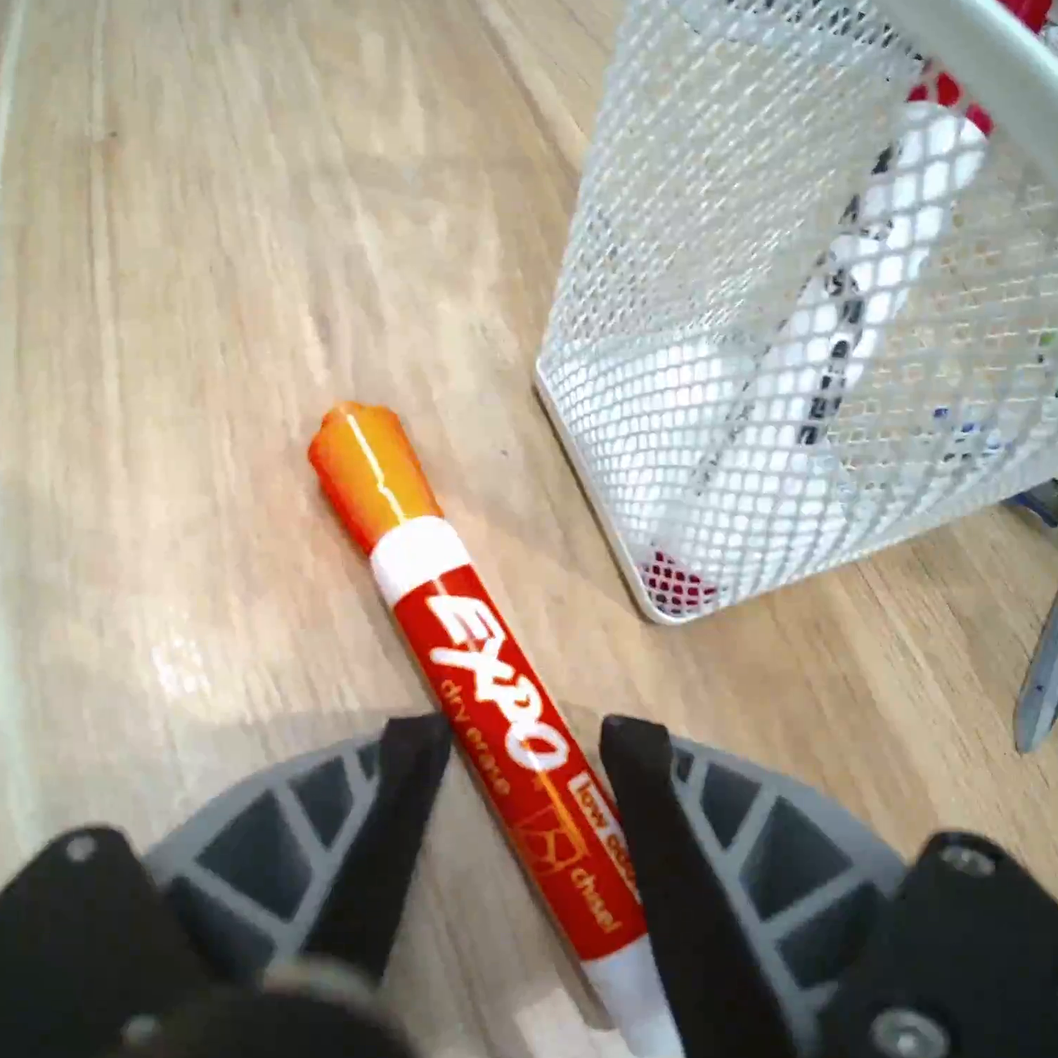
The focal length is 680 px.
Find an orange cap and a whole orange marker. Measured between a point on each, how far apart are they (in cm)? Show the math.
Orange cap: at (362, 455), depth ≈ 12.4 cm
Whole orange marker: at (550, 799), depth ≈ 10.7 cm
Difference across the image ≈ 6.6 cm
Depth difference = 12.4 - 10.7 = 1.7 cm
Straight-line distance = √(difference across the image² + depth difference²) = √(6.6² + 1.7²) = 6.8 cm
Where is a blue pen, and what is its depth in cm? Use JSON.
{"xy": [1056, 504], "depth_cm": 18.6}
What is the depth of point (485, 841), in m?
0.114
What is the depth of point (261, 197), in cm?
16.2
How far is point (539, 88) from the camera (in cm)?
21.9
